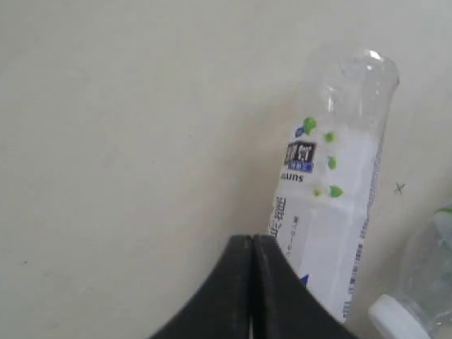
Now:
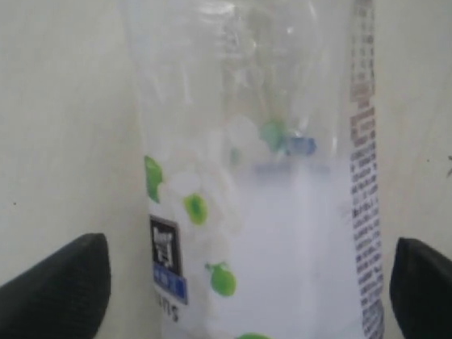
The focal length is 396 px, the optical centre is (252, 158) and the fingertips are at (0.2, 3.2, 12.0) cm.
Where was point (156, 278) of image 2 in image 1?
[291, 167]
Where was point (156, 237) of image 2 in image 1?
[300, 149]
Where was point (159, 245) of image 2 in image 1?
[300, 152]
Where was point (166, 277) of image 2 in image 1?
[300, 164]
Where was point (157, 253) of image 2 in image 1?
[298, 156]
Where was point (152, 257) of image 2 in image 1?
[293, 158]
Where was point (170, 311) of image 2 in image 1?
[297, 179]
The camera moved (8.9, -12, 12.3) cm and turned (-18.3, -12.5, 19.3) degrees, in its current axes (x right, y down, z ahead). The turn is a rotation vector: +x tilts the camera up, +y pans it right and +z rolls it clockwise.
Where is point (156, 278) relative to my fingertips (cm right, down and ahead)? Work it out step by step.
Same point in image 1: (291, 167)
Lens distortion: small
Without the rotation = (291, 167) rotated by (18.3, 12.5, -19.3) degrees = (363, 5)
Shift in y = 5 - 278 = -273 px
Pixels from centre = 5 - 158 = -153 px
Depth = (focal length * move down - pixels from centre * move ahead) / shift = (396 * (-12) - (-153) * 12.3) / (-273) = (-4752 - (-1881.9)) / (-273) = -2870.1 / (-273) = 10.5 cm
Right of the camera = (x - centre x) * depth / focal length = (156 - 252) * 10.5 / 396 = -2.5 cm
Down from the camera = (y - centre y) * depth / focal length = (278 - 158) * 10.5 / 396 = 3.2 cm
Offset = (right, down, depth) - fingertips = (-2.5, 3.2, 10.5) - (0.2, 3.2, 12.0) = (-2.7, 0.0, -1.5) cm
If I closed now, would that point be between the fingertips? maybe
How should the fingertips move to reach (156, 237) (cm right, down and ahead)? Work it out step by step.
Same point in image 1: (300, 149)
Lens distortion: small
Without the rotation = (300, 149) rotated by (18.3, 12.5, -19.3) degrees = (368, -19)
Shift in y = -19 - 237 = -256 px
Pixels from centre = -19 - 158 = -177 px
Depth = (focal length * move down - pixels from centre * move ahead) / shift = (396 * (-12) - (-177) * 12.3) / (-256) = (-4752 - (-2177.1)) / (-256) = -2574.9 / (-256) = 10.1 cm
Right of the camera = (x - centre x) * depth / focal length = (156 - 252) * 10.1 / 396 = -2.4 cm
Down from the camera = (y - centre y) * depth / focal length = (237 - 158) * 10.1 / 396 = 2.0 cm
Offset = (right, down, depth) - fingertips = (-2.4, 2.0, 10.1) - (0.2, 3.2, 12.0) = (-2.6, -1.2, -1.9) cm
If I closed now, would that point be between the fingertips? no
